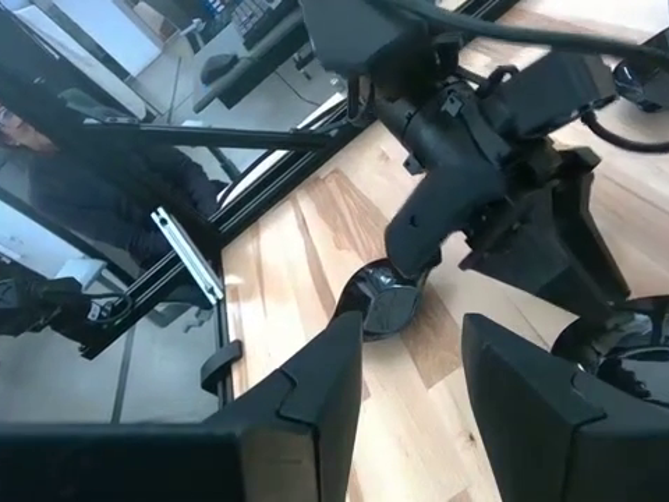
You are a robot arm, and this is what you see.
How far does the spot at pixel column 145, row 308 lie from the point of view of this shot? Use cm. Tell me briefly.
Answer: 71.7 cm or so.
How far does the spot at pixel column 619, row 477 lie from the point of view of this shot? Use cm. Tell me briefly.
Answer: 4.8 cm or so.
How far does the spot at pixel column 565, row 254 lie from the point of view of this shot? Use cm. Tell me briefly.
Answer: 22.6 cm or so.
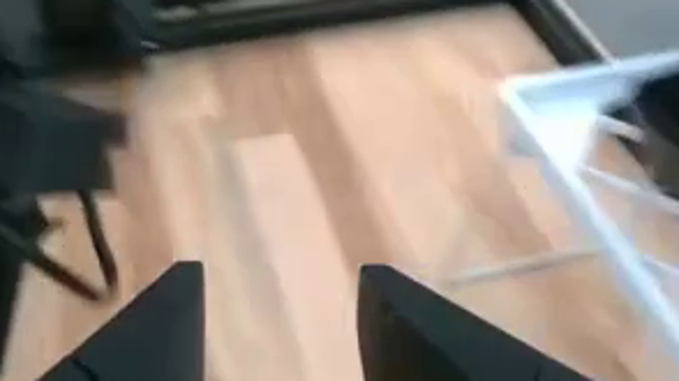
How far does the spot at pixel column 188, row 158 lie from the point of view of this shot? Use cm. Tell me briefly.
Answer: 50.2 cm or so.
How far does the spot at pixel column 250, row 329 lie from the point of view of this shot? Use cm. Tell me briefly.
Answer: 42.8 cm or so.
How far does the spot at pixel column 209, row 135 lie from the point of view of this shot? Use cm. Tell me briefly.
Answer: 51.9 cm or so.
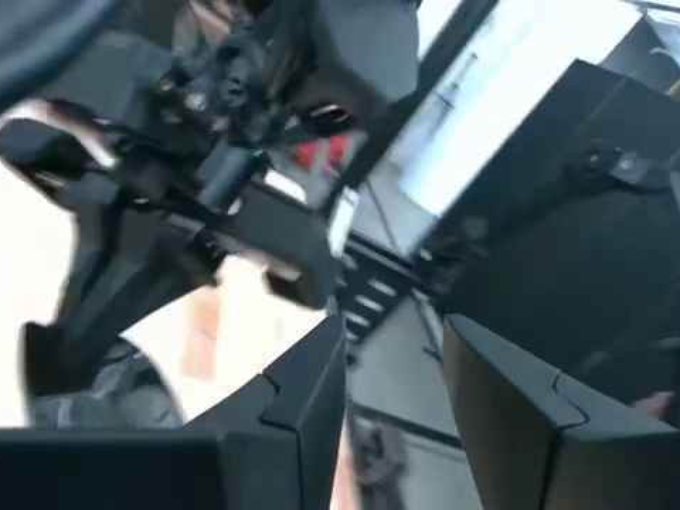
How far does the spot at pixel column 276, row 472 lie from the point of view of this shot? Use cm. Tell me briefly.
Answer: 4.9 cm or so.
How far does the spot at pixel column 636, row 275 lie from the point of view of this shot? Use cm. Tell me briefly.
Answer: 180.4 cm or so.
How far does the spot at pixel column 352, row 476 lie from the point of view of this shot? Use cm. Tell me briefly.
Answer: 42.8 cm or so.
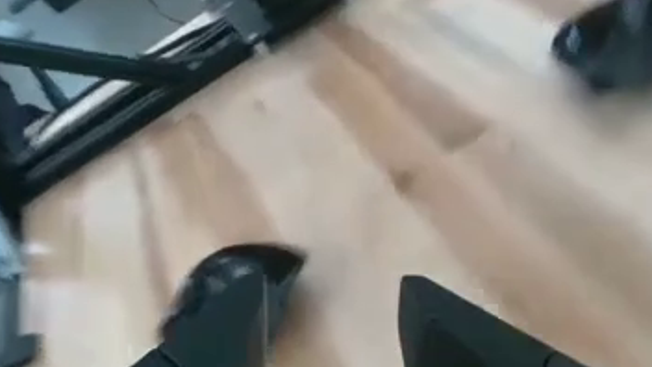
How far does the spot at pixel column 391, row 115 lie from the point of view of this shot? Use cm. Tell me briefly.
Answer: 46.8 cm or so.
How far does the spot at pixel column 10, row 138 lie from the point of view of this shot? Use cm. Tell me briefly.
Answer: 62.3 cm or so.
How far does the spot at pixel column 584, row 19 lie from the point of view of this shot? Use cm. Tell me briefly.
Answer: 41.1 cm or so.
